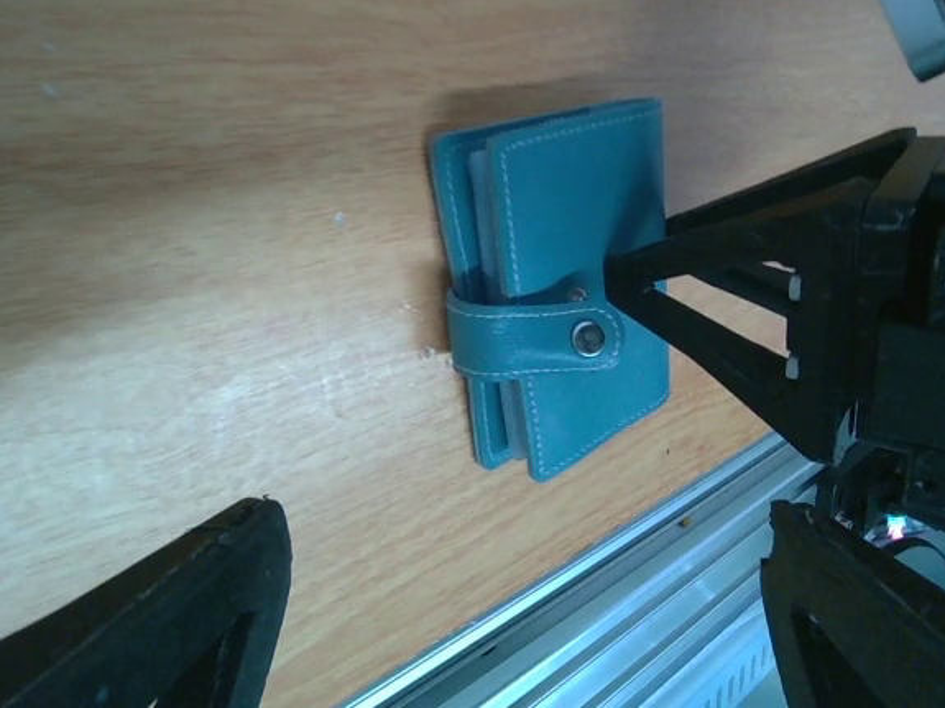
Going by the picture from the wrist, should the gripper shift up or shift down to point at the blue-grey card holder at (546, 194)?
up
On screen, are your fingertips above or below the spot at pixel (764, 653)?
above
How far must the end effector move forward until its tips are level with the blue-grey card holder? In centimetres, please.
9.6
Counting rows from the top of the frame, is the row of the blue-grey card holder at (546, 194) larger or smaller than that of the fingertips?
smaller
